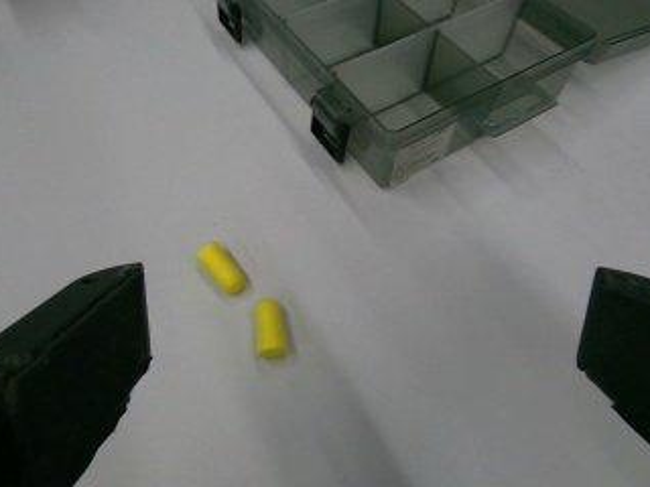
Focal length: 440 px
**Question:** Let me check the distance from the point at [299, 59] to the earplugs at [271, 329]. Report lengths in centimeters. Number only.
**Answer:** 13.6

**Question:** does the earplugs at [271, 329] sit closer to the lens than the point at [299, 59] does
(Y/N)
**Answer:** Y.

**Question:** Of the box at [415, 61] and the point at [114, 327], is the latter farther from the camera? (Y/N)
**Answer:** N.

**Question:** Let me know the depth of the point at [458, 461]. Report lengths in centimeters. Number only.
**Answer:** 16.0

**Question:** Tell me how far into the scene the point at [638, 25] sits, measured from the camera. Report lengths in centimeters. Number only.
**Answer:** 27.6

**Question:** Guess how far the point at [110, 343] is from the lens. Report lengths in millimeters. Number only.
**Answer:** 74

